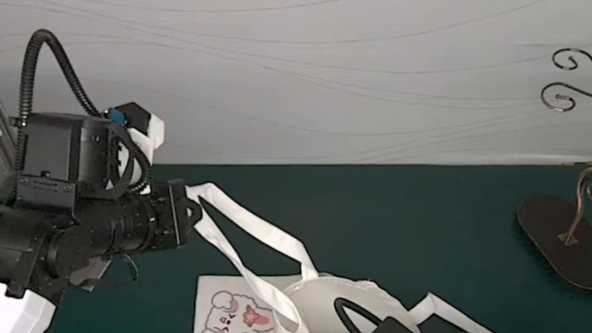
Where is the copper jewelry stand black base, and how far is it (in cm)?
(549, 226), 111.1 cm
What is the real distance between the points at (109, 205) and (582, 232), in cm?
84.3
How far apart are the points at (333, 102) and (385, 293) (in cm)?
44.2
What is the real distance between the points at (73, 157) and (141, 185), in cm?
9.5
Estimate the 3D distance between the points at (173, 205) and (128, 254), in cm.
6.2
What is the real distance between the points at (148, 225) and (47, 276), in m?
0.15
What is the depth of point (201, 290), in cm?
105.4
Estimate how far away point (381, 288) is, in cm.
91.6
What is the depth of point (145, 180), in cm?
59.4
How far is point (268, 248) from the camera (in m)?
0.80
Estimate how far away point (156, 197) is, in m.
0.61
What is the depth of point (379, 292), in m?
0.92
